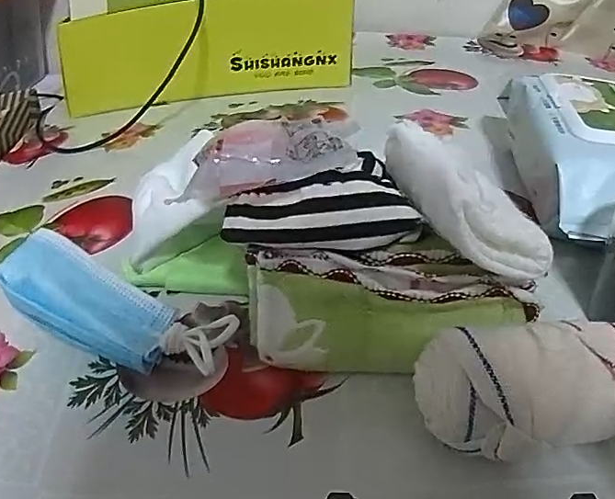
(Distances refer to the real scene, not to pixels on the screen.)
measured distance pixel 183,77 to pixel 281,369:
35.4 centimetres
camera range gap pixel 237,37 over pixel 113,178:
8.8 centimetres
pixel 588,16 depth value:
57.8 centimetres
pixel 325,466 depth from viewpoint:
19.4 centimetres
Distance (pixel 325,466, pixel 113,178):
28.0 centimetres
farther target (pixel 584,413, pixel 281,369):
Pixel 281,369
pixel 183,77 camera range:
49.9 centimetres
